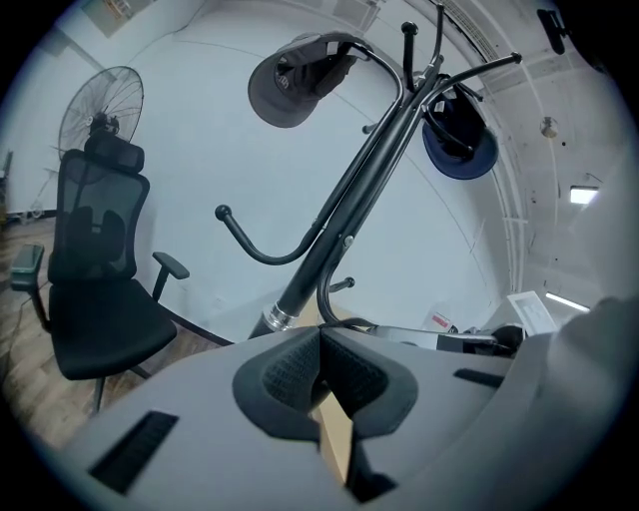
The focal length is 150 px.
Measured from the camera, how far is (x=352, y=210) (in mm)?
165

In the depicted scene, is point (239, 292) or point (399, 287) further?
point (399, 287)

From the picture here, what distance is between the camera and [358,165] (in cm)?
17.0

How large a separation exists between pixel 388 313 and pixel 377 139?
1.594 metres

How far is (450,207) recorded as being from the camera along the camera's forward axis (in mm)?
1399

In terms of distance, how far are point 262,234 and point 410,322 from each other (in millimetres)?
1854

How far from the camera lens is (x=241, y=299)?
101.0 cm

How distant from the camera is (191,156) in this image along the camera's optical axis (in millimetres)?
730

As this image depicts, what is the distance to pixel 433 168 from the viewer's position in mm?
1241

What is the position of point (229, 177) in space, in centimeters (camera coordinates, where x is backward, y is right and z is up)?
(-83.3, -58.3, 50.0)

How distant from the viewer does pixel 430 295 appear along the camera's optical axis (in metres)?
1.559

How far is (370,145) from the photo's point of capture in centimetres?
17.0

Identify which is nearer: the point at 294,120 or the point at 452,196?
the point at 294,120

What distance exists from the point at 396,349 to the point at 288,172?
3.504 feet

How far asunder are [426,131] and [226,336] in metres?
1.573

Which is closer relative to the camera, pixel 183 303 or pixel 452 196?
pixel 183 303

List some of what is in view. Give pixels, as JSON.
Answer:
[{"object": "black office chair", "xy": [96, 290]}, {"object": "dark blue cap", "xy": [461, 136]}, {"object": "grey cap", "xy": [299, 77]}]

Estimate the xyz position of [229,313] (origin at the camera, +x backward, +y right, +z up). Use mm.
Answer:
(-1009, -686, -456)
